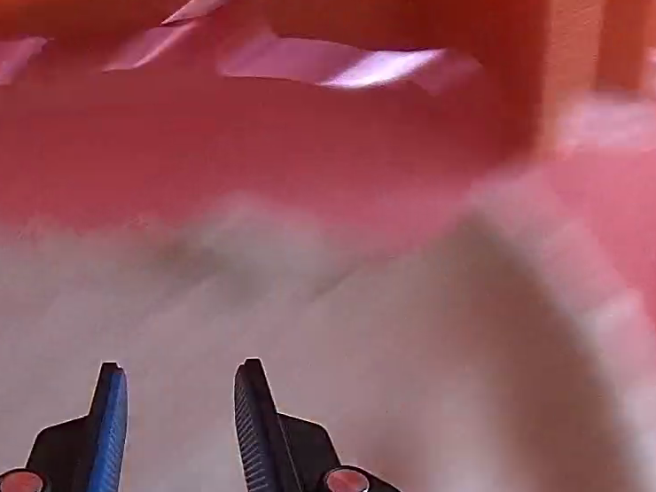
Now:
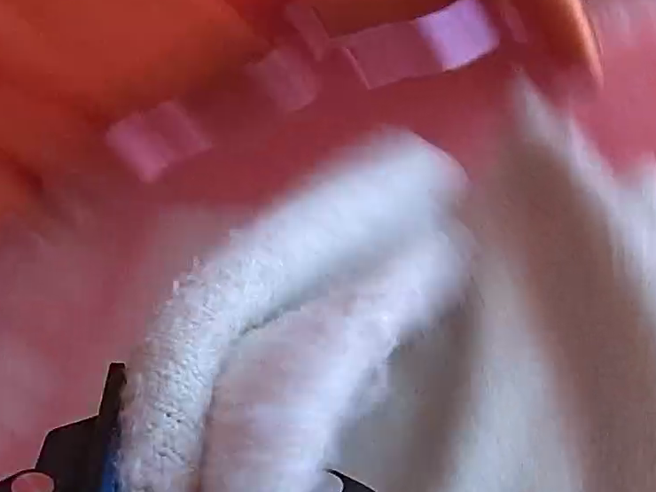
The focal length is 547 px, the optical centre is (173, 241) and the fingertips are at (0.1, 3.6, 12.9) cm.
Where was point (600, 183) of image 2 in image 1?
[548, 276]
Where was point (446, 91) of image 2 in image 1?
[338, 117]
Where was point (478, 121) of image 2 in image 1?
[382, 166]
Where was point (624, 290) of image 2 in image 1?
[583, 386]
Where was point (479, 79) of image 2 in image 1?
[376, 114]
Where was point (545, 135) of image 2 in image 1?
[479, 209]
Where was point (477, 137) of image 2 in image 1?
[385, 184]
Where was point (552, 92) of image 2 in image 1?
[471, 160]
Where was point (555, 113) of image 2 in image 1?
[481, 186]
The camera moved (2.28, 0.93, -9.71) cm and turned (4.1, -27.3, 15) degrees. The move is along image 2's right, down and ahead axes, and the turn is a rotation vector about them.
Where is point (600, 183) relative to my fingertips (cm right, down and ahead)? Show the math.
In image 1: (548, 276)
Lens distortion: significant, but it mostly cancels in the depth
Without the rotation = (548, 276) rotated by (-4.1, 27.3, -15) degrees = (1186, 133)
Shift in x = 1186 − 600 = 586 px
Pixels from centre = 1186 − 173 = 1013 px
Depth = (focal length × move right − pixels from centre × move ahead) / shift = (547 × 2.28 − 1013 × (-9.71)) / 586 = (1247.16 − (-9836.23)) / 586 = 11083.39 / 586 = 18.9 cm
Right of the camera ≈ 19.2 cm
Down from the camera ≈ -2.6 cm
From the fingertips = (right, down, depth) − fingertips = (19.2, -2.6, 18.9) − (0.1, 3.6, 12.9) = (19.1, -6.2, 6.0) cm
Would the fingertips close on that exact spot? no
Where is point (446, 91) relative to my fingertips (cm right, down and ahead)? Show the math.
In image 1: (338, 117)
Lens distortion: too large to triangulate
Estimated depth ≈ 29.4 cm
Right of the camera ≈ 16.6 cm
Down from the camera ≈ -9.1 cm
From the fingertips = (right, down, depth) − fingertips = (16.6, -9.1, 29.4) − (0.1, 3.6, 12.9) = (16.5, -12.7, 16.5) cm
Would the fingertips close on that exact spot? no
